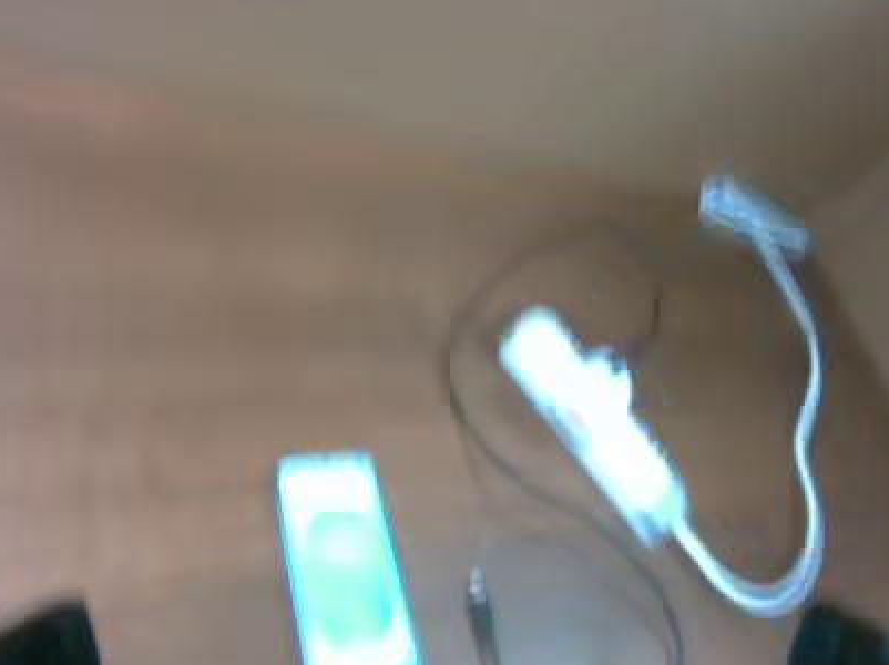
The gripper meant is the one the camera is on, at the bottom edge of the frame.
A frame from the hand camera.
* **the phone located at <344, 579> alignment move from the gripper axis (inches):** left: 2.6; down: 9.3
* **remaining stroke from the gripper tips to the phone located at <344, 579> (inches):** 11.0
